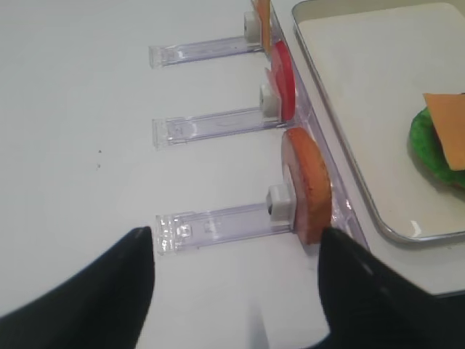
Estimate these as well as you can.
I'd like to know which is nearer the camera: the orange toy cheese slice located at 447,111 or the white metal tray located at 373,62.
the orange toy cheese slice

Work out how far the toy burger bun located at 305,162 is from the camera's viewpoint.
roughly 25.8 cm

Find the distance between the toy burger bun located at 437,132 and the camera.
roughly 32.6 cm

